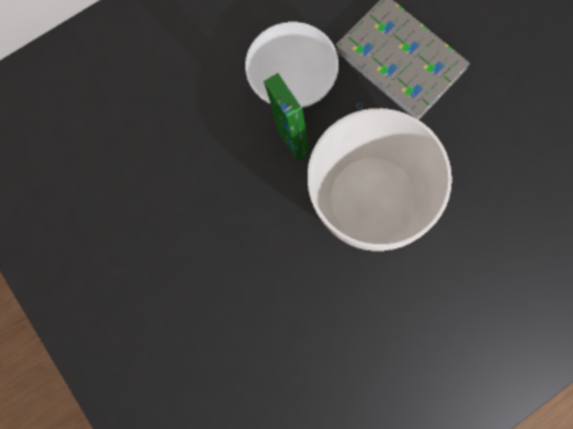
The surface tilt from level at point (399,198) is 0 deg.
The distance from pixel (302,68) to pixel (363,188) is 22.7 centimetres.
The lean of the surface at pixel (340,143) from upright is 10 deg.
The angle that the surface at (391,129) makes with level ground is 82 deg.
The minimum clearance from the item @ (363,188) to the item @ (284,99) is 2.9 centimetres.
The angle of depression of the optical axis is 77 deg.
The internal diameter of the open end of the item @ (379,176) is 18.7 centimetres.
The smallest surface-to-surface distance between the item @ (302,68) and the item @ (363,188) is 8.1 centimetres.
